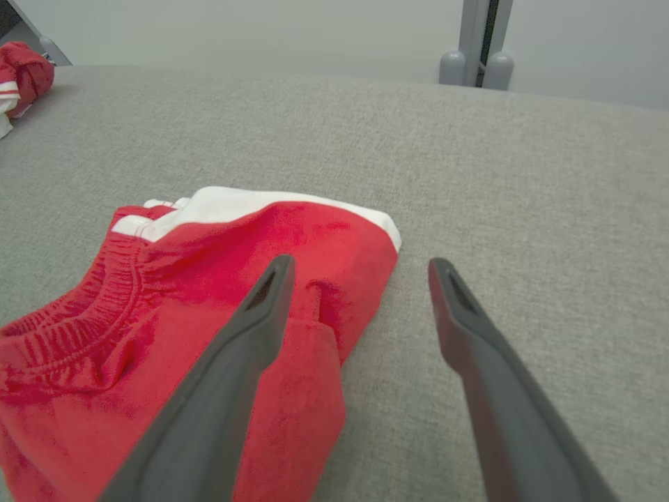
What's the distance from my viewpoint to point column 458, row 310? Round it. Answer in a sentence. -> I'd estimate 8 cm.
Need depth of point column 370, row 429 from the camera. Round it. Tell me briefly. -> About 15 cm from the camera.
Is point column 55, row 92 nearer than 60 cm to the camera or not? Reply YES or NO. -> YES
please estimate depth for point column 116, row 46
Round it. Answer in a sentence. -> The camera is 77 cm from point column 116, row 46.
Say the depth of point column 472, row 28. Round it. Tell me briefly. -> 47 cm from the camera.
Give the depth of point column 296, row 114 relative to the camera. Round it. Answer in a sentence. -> Its depth is about 28 cm.
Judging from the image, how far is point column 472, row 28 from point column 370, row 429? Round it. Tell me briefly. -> Looks like 54 cm.
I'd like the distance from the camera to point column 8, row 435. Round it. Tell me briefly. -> About 14 cm.
